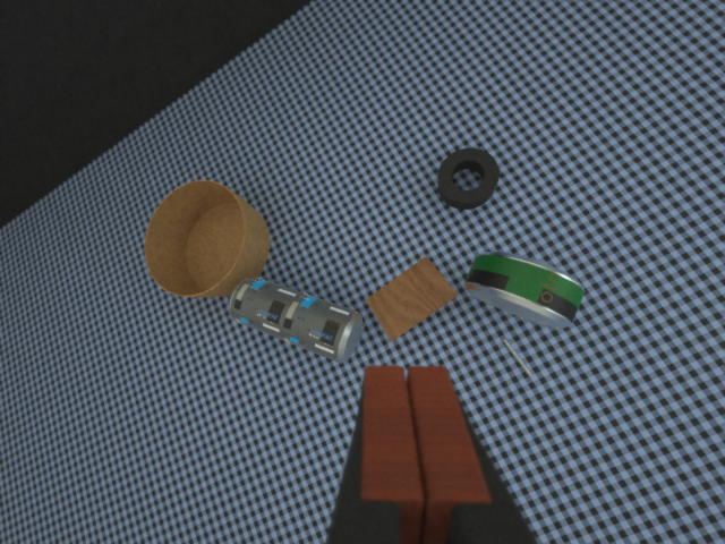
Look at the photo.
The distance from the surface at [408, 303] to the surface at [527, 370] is 12.4 centimeters.
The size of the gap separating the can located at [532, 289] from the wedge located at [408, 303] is 1.1 centimeters.
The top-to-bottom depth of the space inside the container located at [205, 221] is 5.3 centimeters.
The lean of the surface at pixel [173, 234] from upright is 6 degrees.
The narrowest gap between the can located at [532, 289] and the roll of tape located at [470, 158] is 5.9 centimeters.
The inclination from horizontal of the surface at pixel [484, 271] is 53 degrees.
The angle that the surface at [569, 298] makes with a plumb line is 51 degrees.
